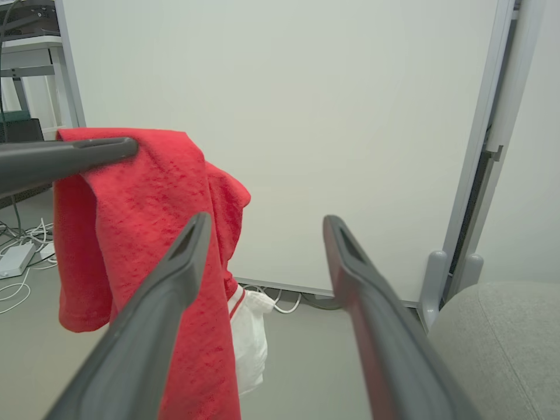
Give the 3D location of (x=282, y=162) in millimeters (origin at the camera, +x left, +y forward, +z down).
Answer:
(-3, 700, -117)

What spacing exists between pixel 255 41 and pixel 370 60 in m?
0.247

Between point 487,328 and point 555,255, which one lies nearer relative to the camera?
point 487,328

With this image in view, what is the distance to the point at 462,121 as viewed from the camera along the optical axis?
592 mm

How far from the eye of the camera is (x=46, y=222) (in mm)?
1403

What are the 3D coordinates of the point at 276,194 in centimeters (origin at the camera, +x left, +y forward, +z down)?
(1.0, 73.5, -4.0)

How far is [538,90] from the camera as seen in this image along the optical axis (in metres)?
0.539

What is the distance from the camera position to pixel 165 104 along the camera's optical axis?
69.9cm

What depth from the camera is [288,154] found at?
0.690 m

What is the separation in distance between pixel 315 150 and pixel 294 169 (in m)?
0.068

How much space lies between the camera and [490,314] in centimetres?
38.1

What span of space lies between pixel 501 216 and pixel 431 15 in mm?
455

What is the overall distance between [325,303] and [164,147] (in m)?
0.810

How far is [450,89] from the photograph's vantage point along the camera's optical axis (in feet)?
1.878

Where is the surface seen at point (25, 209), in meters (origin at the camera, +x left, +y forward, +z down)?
(1.476, 1.552, -0.001)

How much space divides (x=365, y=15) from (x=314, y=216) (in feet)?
1.469

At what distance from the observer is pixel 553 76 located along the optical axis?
52.5 centimetres

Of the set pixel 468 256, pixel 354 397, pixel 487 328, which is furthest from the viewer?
pixel 468 256

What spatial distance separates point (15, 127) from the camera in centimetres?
154.8

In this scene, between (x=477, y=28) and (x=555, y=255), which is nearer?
(x=477, y=28)

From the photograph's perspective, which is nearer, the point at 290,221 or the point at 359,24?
the point at 359,24

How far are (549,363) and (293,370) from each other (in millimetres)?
504

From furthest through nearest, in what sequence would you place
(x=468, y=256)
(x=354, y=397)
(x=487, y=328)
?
(x=468, y=256)
(x=354, y=397)
(x=487, y=328)
